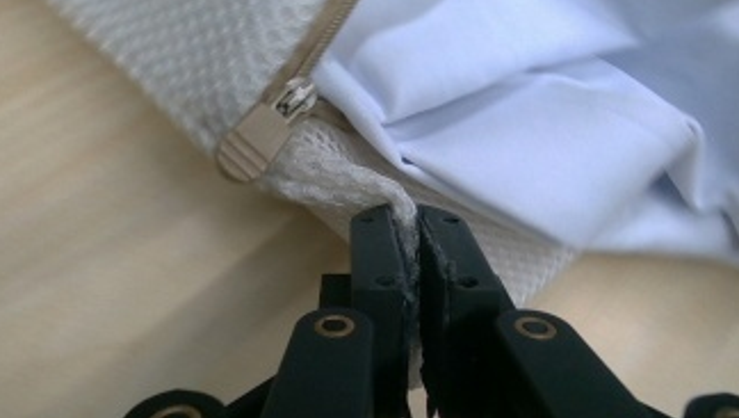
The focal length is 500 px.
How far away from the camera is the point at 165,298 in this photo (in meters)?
0.128

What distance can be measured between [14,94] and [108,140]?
0.100 feet

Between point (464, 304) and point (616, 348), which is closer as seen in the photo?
point (464, 304)

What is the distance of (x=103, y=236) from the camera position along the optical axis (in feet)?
0.430

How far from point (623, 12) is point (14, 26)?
0.603ft

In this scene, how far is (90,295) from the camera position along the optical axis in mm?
125

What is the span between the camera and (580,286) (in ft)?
0.499

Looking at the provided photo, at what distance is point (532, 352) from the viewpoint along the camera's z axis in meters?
0.063

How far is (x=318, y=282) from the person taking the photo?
5.37 inches

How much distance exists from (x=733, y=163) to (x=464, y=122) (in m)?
0.100

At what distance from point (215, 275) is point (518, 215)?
0.263 feet

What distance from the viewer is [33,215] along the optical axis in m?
0.129

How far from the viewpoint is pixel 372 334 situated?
0.066 meters

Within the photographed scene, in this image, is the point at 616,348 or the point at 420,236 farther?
the point at 616,348

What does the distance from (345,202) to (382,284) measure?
0.025 m

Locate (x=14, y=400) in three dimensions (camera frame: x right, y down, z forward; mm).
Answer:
(-84, 45, 114)

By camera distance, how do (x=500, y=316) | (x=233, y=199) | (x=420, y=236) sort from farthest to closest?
(x=233, y=199)
(x=420, y=236)
(x=500, y=316)

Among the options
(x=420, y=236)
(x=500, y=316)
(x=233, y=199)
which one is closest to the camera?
(x=500, y=316)

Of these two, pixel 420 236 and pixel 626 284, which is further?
pixel 626 284

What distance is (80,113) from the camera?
142 mm

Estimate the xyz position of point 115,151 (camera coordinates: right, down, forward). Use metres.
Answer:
(-0.073, -0.016, 0.140)

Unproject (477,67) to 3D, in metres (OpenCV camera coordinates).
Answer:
(0.027, -0.035, 0.125)
